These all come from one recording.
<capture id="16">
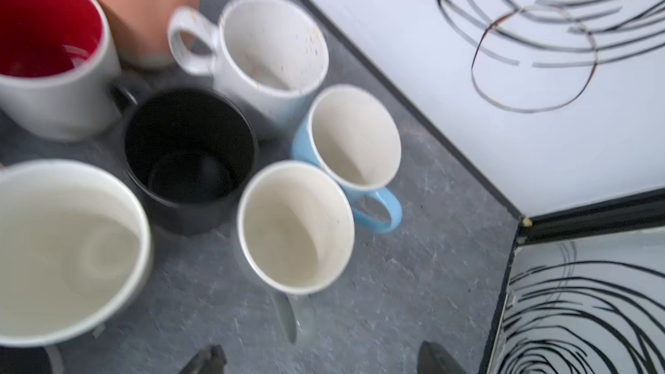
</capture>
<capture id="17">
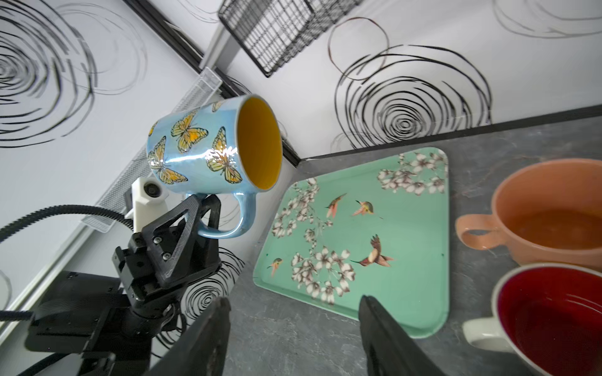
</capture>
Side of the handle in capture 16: left.
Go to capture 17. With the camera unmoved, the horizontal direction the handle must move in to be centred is left.
